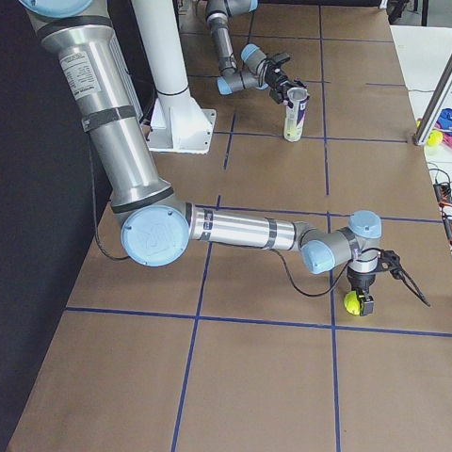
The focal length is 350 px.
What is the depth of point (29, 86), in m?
0.907
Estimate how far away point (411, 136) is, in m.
1.465
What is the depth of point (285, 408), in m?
0.889
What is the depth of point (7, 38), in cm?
80.9
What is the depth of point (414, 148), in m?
1.427
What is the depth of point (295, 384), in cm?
92.0
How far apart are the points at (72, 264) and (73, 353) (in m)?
0.360
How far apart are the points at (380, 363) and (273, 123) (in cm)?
103.4
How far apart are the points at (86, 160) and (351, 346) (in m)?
0.811
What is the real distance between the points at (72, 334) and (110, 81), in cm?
76.1
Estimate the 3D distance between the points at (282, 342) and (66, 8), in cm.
87.7
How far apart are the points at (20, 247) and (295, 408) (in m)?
0.847
